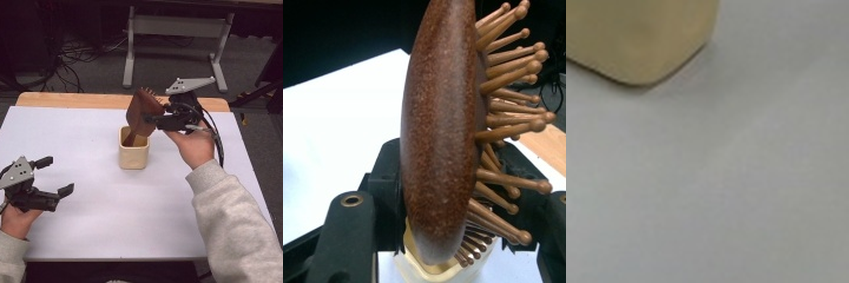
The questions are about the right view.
I'm checking: point x=707, y=278 further than 12 in from the camera? Reply YES or NO.
NO.
I'm checking: point x=694, y=138 further than 27 in from the camera? Reply YES or NO.
NO.
I'm checking: point x=651, y=180 further than 20 in from the camera? Reply YES or NO.
NO.
I'm checking: point x=646, y=9 further than 20 in from the camera? Reply YES or NO.
NO.
I'm checking: point x=570, y=30 further than 23 in from the camera? Reply YES or NO.
NO.
I'm checking: point x=815, y=160 further than 17 in from the camera? Reply YES or NO.
NO.
